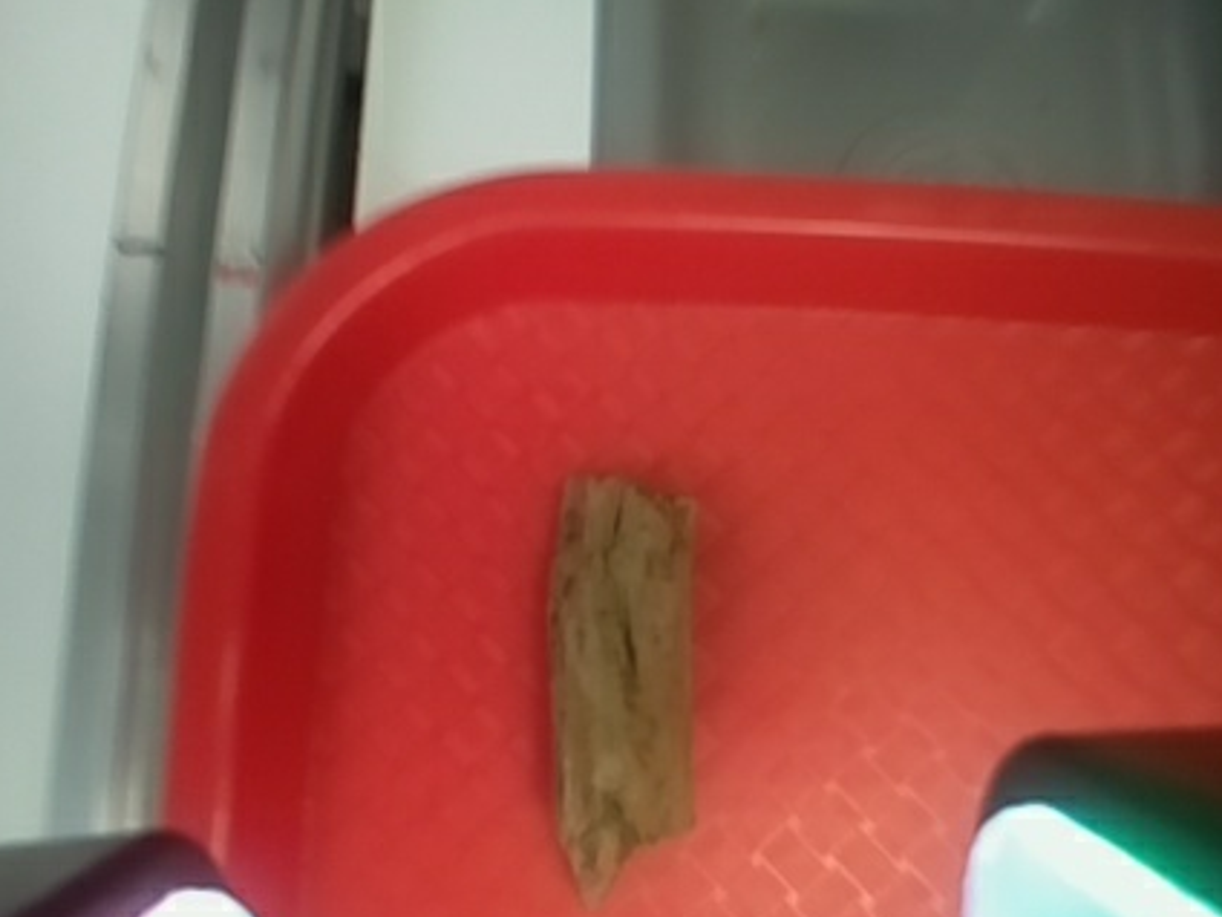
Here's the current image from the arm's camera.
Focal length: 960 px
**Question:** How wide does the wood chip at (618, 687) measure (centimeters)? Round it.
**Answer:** Roughly 2 cm.

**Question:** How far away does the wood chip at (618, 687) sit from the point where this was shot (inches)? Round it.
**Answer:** Roughly 5 in.

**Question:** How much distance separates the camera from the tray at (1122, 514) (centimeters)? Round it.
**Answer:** Roughly 15 cm.

